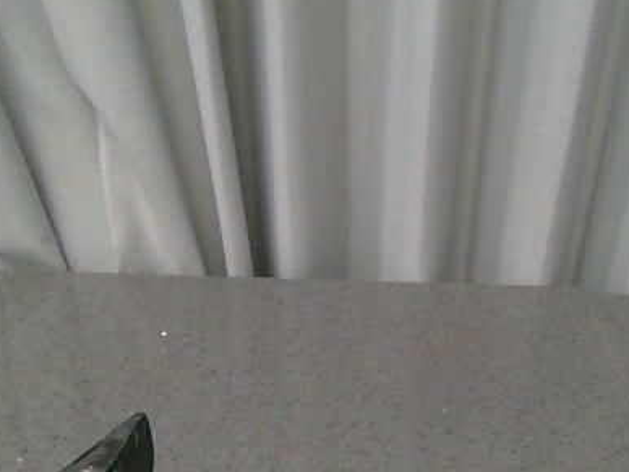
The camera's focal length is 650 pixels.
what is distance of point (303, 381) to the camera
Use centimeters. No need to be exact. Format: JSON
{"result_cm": 55}

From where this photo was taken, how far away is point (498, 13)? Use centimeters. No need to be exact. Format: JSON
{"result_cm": 61}

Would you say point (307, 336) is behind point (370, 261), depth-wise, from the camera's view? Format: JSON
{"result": false}

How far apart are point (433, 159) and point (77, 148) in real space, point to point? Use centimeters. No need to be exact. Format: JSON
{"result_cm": 37}

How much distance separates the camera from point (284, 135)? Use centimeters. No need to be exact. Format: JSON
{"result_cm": 65}

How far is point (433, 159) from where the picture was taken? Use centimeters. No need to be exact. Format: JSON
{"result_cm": 65}

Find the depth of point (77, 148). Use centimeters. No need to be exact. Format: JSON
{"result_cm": 70}

